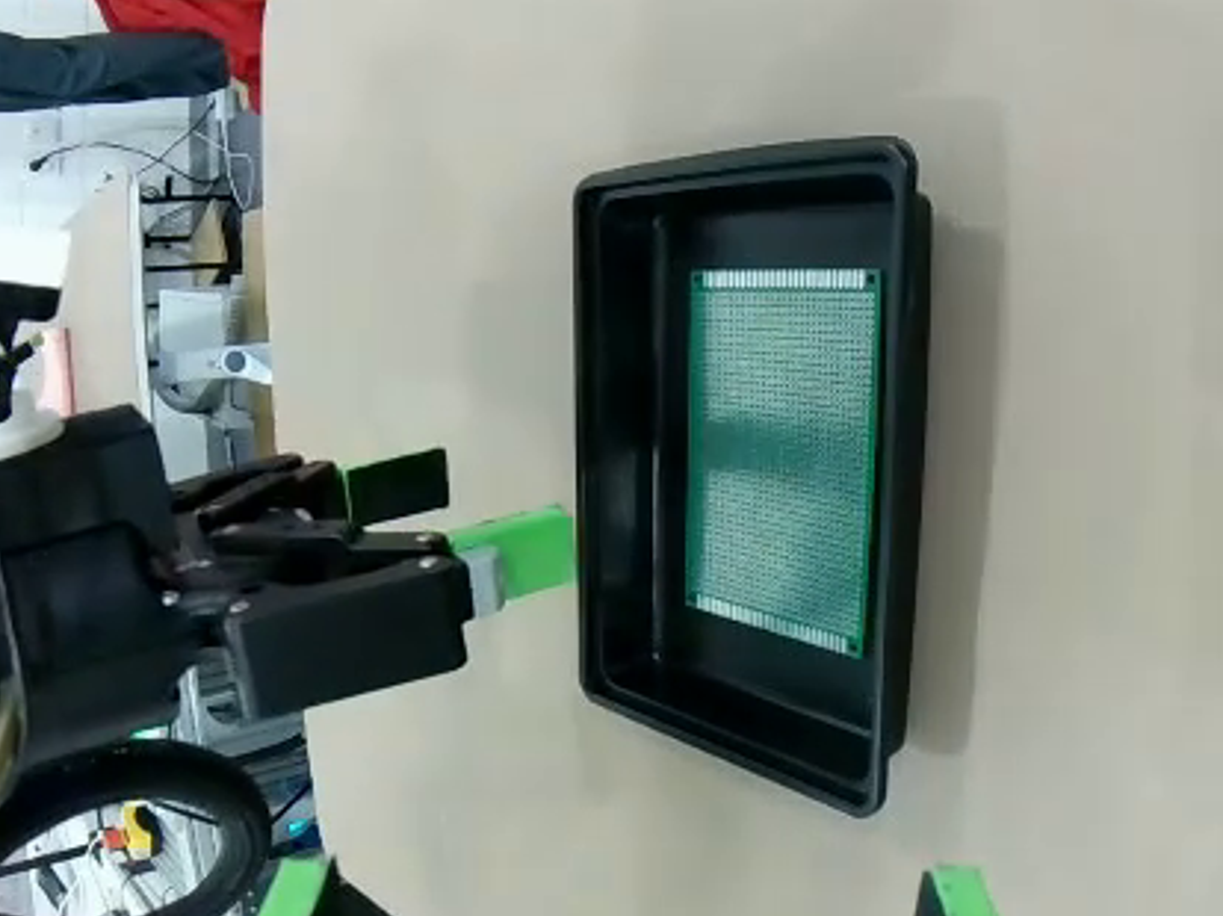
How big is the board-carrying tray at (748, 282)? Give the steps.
Real span ≈ 18.9 cm
Edge pixels: (751, 152), (751, 769)
Span in pixels = 769 - 152 = 617 px
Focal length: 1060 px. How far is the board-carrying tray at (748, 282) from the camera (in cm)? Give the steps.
Distance = focal length * real span / span in pixels = 1060 * 18.9 / 617 = 32.5 cm
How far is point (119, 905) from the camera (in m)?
1.868
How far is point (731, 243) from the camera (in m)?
0.337
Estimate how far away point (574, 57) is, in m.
0.379
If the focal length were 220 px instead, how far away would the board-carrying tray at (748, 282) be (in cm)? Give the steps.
Distance = focal length * real span / span in pixels = 220 * 18.9 / 617 = 6.7 cm
